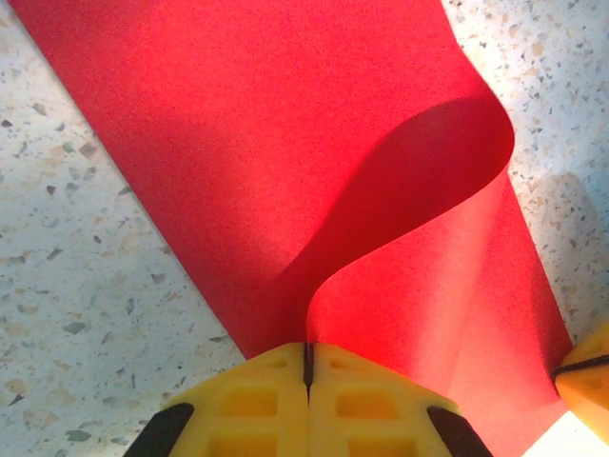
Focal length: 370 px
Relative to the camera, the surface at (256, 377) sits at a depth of 7 centimetres.
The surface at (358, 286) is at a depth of 10 centimetres.
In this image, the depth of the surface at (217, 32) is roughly 9 centimetres.
